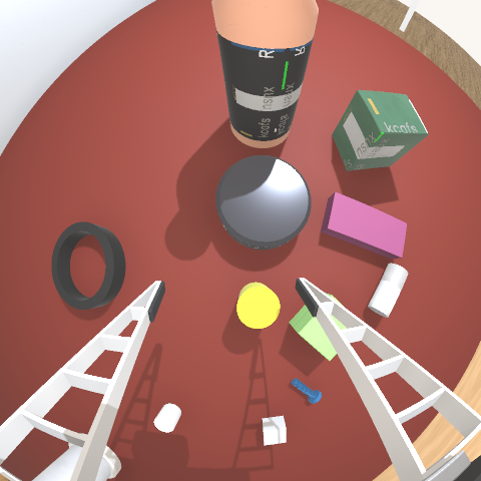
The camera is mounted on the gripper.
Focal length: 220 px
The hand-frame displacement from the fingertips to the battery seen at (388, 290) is 158 millimetres to the right, 32 millimetres down and 32 millimetres forward.
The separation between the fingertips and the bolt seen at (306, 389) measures 156 millimetres.
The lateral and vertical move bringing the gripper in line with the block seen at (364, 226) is 133 millimetres to the right and 22 millimetres up.
